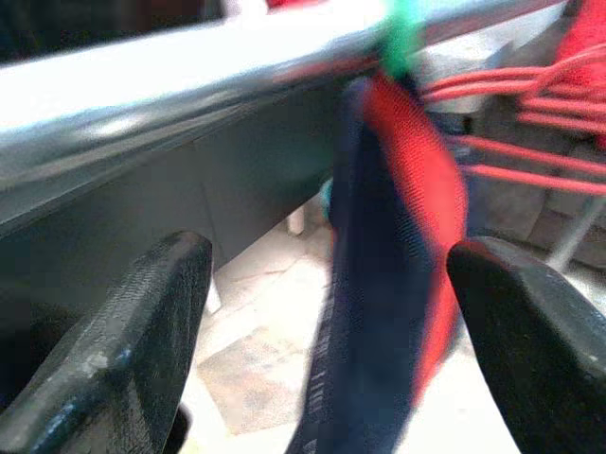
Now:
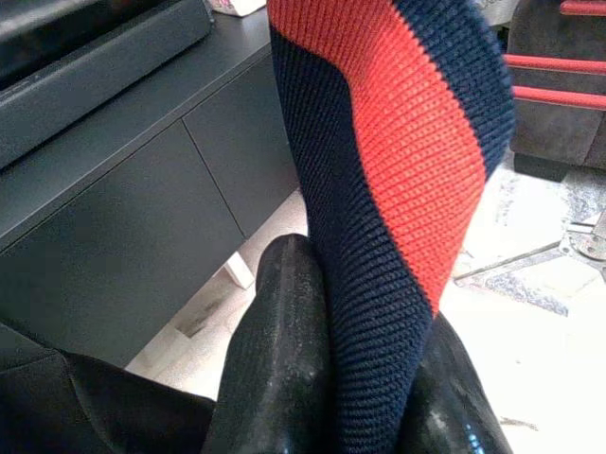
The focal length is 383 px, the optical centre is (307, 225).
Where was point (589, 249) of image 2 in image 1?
hidden
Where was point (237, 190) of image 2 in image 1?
[225, 216]
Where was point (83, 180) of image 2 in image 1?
[93, 180]
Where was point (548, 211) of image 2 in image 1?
hidden
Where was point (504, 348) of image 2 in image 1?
[450, 397]
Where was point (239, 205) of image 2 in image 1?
[224, 230]
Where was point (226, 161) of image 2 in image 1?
[222, 187]
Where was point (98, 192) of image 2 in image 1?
[103, 194]
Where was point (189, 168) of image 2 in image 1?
[188, 187]
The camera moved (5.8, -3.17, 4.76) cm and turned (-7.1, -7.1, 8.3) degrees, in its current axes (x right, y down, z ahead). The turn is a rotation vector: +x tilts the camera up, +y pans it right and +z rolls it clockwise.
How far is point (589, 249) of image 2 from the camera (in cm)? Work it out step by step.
Same point in image 1: hidden, so can't triangulate
Depth by eye ≈ 63.7 cm
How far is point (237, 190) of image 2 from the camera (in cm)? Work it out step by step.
Same point in image 1: (225, 216)
Lens distortion: small
Corrected for the turn = (225, 216) rotated by (7.1, 7.1, -8.3) degrees = (269, 177)
Shift in x = 269 - 237 = 32 px
Pixels from centre = 269 - 307 = -38 px
Depth = (focal length × move right - pixels from centre × move ahead) / shift = (383 × 5.8 - (-38) × 4.76) / 32 = (2221.4 - (-180.88)) / 32 = 2402.28 / 32 = 75.1 cm
